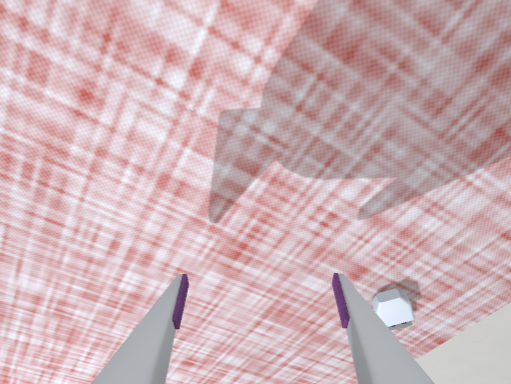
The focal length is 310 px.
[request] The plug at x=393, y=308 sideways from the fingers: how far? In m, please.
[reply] 0.072 metres right.
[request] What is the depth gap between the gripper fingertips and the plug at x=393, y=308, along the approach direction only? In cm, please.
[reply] 1.2 centimetres.
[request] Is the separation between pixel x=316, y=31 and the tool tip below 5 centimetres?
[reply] No.
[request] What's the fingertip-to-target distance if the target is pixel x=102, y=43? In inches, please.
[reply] 4.2 inches.
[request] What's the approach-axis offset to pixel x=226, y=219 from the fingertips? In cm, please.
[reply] 2.3 centimetres.
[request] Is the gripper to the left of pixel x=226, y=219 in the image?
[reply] No.
